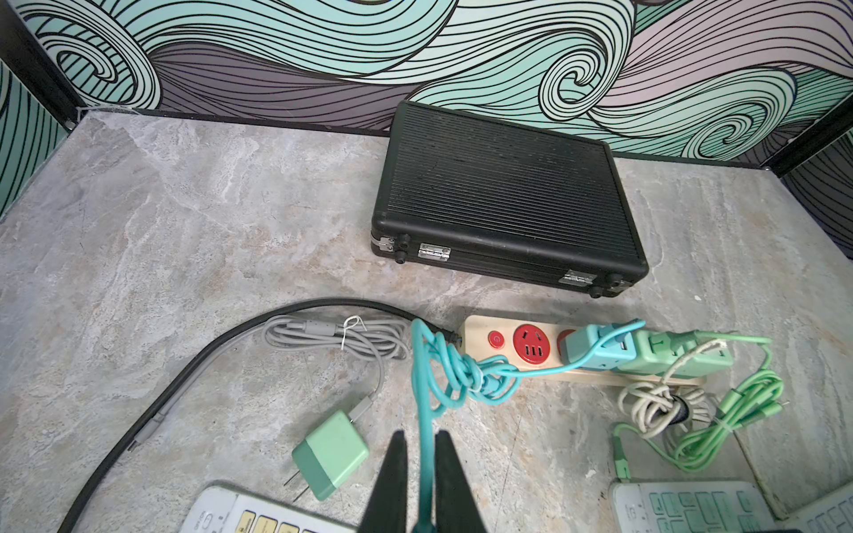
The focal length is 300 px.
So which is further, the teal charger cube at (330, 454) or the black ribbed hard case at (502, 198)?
the black ribbed hard case
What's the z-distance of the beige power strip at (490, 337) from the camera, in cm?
28.5 centimetres
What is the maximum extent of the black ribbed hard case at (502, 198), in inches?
11.4 inches
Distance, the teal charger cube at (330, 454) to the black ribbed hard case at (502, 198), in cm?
28.0 centimetres
